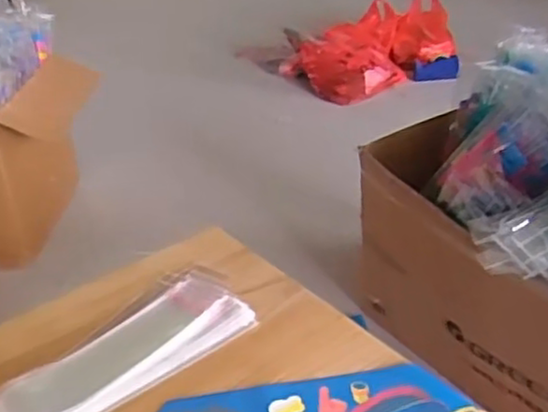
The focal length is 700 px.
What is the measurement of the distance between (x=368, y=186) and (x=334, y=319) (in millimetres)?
628

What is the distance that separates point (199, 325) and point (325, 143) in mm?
1582

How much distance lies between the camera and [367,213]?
5.393 feet

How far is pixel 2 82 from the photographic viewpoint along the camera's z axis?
1.908 metres

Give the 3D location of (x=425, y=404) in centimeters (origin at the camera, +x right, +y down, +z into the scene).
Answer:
(17.9, 23.5, 85.2)

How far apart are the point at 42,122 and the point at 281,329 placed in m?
1.402

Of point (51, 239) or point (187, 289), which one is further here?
point (51, 239)

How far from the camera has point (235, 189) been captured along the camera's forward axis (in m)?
2.369

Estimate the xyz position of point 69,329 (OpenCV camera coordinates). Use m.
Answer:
(-0.314, 0.188, 1.075)

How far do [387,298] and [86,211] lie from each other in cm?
105.7

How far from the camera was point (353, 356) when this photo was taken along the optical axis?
94.4 centimetres

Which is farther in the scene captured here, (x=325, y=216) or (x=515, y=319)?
(x=325, y=216)

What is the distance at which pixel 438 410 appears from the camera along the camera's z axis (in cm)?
84.8

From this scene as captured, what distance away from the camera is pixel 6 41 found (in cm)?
202.5

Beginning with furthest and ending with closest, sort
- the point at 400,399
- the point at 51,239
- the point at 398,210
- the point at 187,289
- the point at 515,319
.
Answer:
the point at 51,239 > the point at 398,210 > the point at 515,319 > the point at 187,289 > the point at 400,399

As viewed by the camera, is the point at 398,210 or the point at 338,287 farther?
the point at 338,287

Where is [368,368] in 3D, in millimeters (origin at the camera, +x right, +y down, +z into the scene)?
(122, 209, 922)

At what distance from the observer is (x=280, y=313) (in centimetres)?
103.5

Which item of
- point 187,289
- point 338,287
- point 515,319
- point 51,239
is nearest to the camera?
point 187,289

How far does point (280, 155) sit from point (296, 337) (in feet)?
4.874

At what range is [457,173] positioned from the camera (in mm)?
1285

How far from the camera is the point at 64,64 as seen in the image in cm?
217.2

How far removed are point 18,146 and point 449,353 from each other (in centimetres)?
134.3
